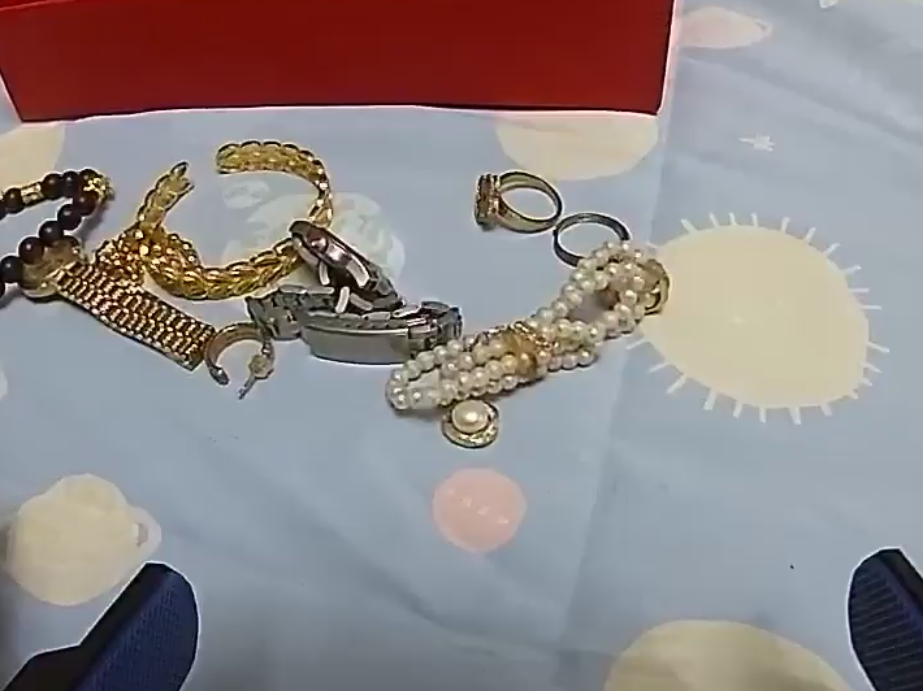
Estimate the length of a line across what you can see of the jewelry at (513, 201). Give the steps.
Real size ≈ 2.5 cm
Edge pixels: (475, 201), (562, 201)
Size in the image = 562 − 475 = 87 px
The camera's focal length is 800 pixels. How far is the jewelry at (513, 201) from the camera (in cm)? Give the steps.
Depth = focal length × real size ÷ size in the image = 800 × 2.5 ÷ 87 = 23.0 cm
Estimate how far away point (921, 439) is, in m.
0.17
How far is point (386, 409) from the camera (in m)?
0.18
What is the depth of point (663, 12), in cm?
22.0
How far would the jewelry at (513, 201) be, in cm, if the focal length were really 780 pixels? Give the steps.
Depth = focal length × real size ÷ size in the image = 780 × 2.5 ÷ 87 = 22.4 cm
